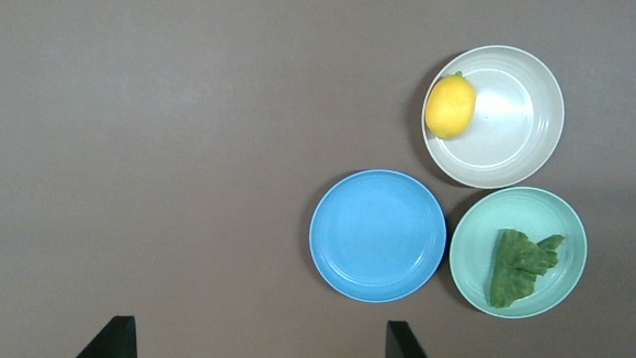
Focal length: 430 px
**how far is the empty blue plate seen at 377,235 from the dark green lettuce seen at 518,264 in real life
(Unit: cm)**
Around 20.3 cm, point to point.

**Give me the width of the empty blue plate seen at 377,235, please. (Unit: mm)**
198 mm or so.

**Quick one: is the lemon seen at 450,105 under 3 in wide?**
Yep

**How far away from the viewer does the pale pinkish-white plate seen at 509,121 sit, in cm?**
That's 60.7 cm.

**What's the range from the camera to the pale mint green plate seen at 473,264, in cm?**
About 63.4 cm.

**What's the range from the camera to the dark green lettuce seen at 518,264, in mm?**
About 609 mm from the camera.

